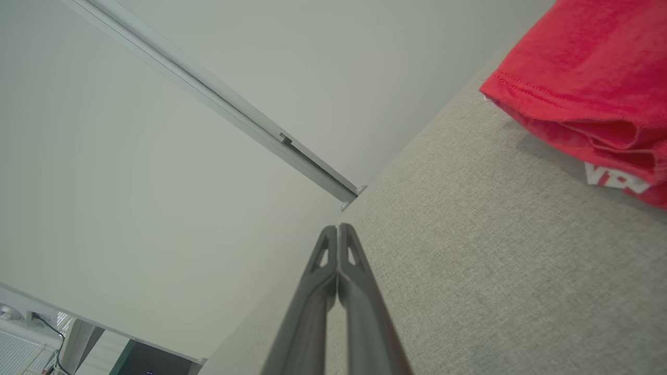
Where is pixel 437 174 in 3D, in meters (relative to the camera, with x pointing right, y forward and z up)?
(0.120, 0.288, 0.038)

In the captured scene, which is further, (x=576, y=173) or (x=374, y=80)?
(x=374, y=80)

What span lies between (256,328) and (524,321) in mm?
429

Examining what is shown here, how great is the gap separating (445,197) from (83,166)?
92.2 centimetres

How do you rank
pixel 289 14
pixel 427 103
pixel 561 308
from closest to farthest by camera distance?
pixel 561 308, pixel 289 14, pixel 427 103

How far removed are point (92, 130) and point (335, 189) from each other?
2.164 feet

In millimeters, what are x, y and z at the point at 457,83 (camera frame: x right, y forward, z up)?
(309, 619, 304)

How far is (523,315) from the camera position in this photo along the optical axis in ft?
0.468

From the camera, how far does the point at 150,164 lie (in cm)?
70.5

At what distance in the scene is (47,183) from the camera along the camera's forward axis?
691 millimetres

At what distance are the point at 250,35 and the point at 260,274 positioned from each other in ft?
2.302

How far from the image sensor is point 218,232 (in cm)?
81.1

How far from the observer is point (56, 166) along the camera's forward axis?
694 mm

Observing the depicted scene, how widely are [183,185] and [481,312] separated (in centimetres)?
78.4

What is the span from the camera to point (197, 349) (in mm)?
1079

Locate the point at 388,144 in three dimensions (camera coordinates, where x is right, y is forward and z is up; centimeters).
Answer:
(15.7, 69.2, 17.2)

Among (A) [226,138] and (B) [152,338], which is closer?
(A) [226,138]

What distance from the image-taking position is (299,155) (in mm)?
709

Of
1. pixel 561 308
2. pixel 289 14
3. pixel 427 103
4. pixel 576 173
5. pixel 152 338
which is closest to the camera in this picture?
pixel 561 308

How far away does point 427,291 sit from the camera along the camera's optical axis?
203mm

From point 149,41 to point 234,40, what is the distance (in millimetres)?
195

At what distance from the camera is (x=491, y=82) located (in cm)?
20.6

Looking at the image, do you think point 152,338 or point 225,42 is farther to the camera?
point 152,338
